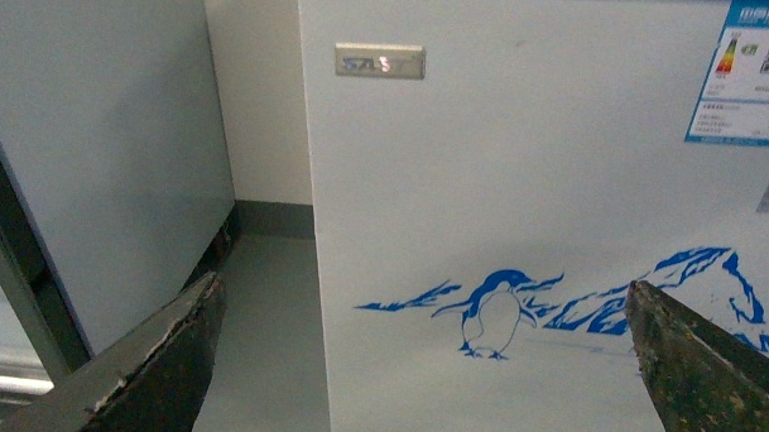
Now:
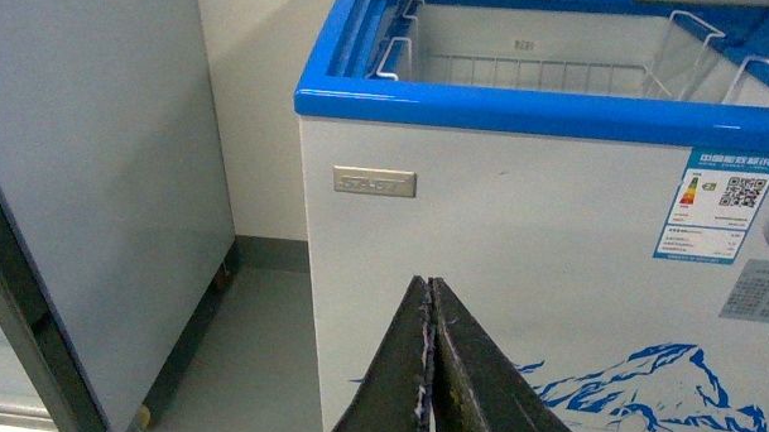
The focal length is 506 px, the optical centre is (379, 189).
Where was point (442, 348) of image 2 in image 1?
on the gripper
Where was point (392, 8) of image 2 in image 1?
out of view
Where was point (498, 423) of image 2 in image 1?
on the gripper
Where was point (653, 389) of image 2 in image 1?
hidden
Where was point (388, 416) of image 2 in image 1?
on the gripper
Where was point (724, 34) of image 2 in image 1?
hidden
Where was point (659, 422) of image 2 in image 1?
hidden
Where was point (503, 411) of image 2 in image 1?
on the gripper
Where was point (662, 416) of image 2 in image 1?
hidden
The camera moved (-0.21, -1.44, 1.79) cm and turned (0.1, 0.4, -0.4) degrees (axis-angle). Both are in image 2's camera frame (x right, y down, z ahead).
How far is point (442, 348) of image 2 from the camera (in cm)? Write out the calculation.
Match in image 1: it moves with the camera, so can't triangulate
Estimated depth ≈ 8.0 cm
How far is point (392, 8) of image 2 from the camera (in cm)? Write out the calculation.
Match in image 1: out of view, so can't triangulate
Estimated depth ≈ 65.0 cm
